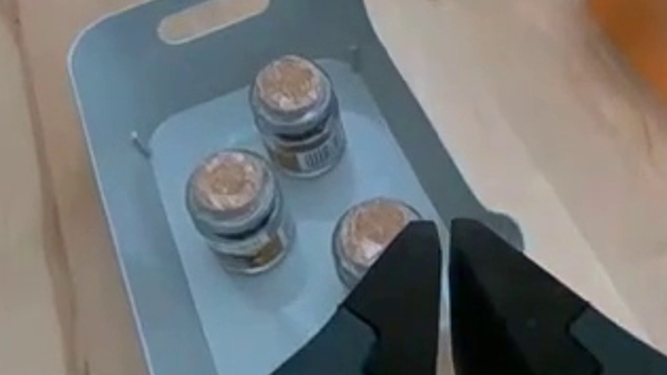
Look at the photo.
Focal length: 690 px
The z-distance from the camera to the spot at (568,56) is 37.2 centimetres.
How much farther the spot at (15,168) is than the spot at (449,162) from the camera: 8.5 centimetres.
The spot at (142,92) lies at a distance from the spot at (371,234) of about 15.5 centimetres.
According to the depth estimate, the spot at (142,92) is 35.2 centimetres from the camera.
